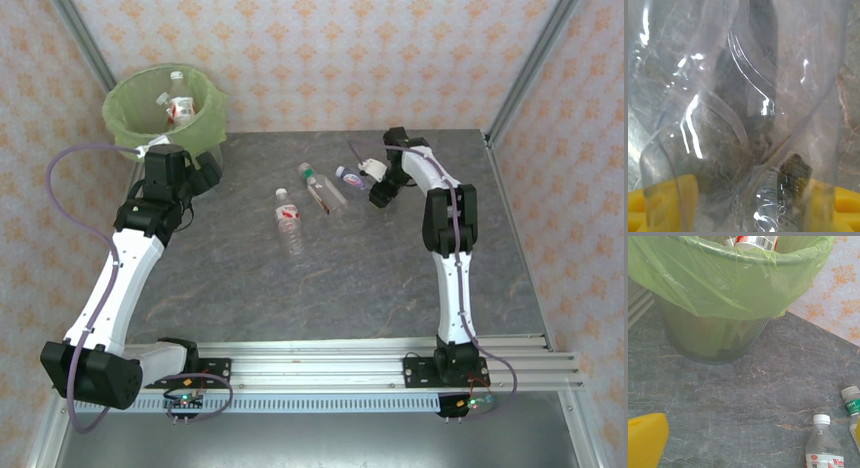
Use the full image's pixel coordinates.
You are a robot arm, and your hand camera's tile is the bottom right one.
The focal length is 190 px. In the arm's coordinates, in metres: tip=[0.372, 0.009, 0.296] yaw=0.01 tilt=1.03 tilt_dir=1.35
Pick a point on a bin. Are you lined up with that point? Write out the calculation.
Bin: pixel (718, 289)
Going straight down, the gripper lands at: (707, 452)
Error right in the image ≈ -0.029 m (measured parallel to the ground, though from here the point appears right of the landing spot)
Error up in the image ≈ 0.135 m
Image right, in the arm's axes = (cos(yaw), sin(yaw)) = (cos(0.01), sin(0.01)) = (1.000, 0.010)
Image up, in the arm's axes = (-sin(yaw), cos(yaw)) = (-0.010, 1.000)
Move = error right × image right + error up × image up = -0.029 × (1.000, 0.010) + 0.135 × (-0.010, 1.000) = (-0.030, 0.135) m
Target = tip + move = (0.372, 0.009) + (-0.030, 0.135) = (0.342, 0.144) m
Distance to move = √((-0.030)² + 0.135²) = 0.138 m
Lined up (within 0.02 m)? 0.138 ≥ 0.02, so no
